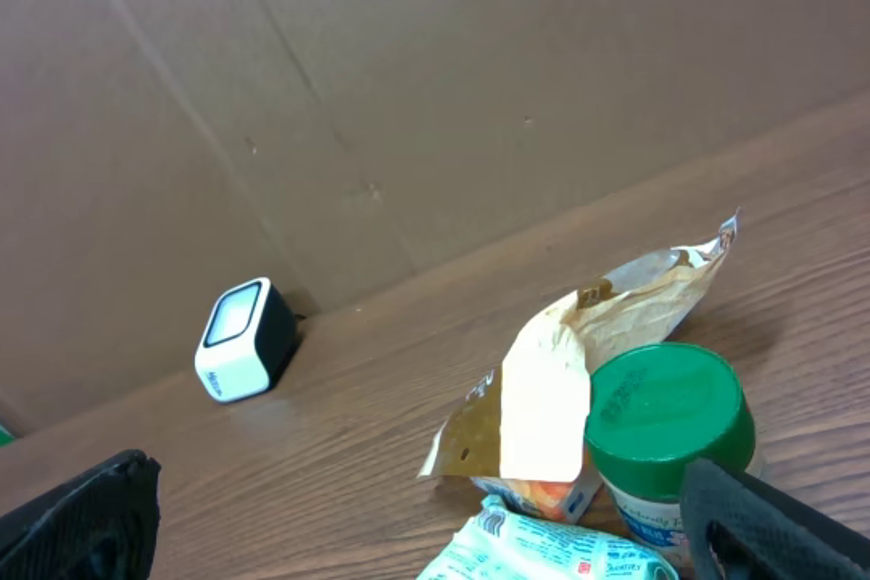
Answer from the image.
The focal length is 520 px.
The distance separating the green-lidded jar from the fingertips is 5.5 inches.
